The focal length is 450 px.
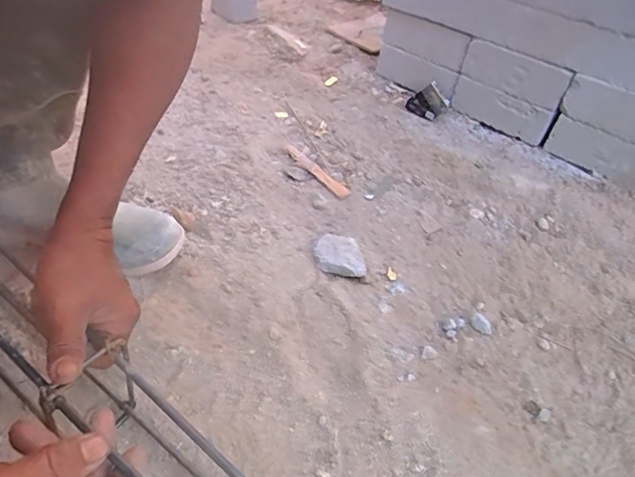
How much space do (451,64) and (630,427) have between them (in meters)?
0.68

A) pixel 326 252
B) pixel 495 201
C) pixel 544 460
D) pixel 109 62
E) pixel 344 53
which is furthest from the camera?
pixel 344 53

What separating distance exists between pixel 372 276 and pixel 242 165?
283mm

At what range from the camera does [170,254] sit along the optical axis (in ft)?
1.67

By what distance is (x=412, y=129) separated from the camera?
83.6 cm

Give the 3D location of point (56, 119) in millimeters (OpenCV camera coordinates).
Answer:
(-265, -120, 446)

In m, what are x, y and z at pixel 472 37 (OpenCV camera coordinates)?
(0.281, -0.364, 0.824)

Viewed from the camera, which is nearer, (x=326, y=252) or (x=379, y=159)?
(x=326, y=252)

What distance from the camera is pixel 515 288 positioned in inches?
22.47

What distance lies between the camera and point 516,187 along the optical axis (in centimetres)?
72.3

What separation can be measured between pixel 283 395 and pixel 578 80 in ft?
2.24

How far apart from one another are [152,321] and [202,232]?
153mm

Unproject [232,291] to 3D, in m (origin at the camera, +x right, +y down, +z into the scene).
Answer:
(-0.101, 0.063, 0.525)

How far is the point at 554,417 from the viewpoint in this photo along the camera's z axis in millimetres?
452

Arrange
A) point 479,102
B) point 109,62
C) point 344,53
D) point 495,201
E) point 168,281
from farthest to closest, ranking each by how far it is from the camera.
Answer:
point 344,53, point 479,102, point 495,201, point 168,281, point 109,62

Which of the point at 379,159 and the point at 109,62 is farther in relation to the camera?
the point at 379,159

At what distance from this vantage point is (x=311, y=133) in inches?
31.44

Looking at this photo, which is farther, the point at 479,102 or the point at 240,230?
the point at 479,102

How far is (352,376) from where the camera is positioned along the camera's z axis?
46.5 centimetres

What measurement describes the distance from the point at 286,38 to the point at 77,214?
86.1 cm

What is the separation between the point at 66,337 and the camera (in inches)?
12.36

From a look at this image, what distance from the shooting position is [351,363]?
0.48m

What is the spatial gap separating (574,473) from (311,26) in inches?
43.62
